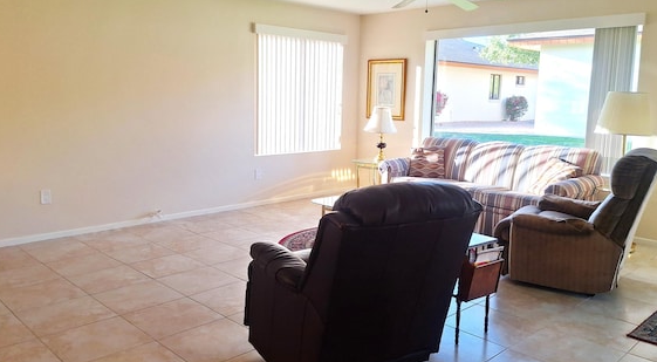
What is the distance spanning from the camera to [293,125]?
6.83 meters

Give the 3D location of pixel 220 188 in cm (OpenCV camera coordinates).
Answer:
(-123, 8, 613)

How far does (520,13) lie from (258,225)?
3612 millimetres

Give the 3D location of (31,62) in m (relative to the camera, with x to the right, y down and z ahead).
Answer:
(-2.53, -1.01, 4.53)

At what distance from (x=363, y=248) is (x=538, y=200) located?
10.2ft

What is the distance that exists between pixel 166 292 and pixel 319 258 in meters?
1.91

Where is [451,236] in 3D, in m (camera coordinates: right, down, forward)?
(0.52, 0.23, 2.30)

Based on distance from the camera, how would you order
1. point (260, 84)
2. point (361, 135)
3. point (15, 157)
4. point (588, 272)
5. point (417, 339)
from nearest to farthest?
point (417, 339), point (588, 272), point (15, 157), point (260, 84), point (361, 135)

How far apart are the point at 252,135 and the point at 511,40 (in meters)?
3.99

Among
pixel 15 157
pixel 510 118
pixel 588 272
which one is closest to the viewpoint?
pixel 588 272

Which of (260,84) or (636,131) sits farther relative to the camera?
(260,84)

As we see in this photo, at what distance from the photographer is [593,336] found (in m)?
3.11

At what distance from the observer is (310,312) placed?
2159mm

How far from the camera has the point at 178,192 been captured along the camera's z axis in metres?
5.75

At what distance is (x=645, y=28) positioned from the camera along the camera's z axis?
5.10 m

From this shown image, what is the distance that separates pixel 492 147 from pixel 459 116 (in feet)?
8.81

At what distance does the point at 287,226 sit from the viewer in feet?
18.1

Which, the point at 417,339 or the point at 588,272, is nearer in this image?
the point at 417,339

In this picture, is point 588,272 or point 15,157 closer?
point 588,272

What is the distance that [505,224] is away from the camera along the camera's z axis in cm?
411

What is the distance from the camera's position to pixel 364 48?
24.3 feet

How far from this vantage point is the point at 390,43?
713 cm

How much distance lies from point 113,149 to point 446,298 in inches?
151
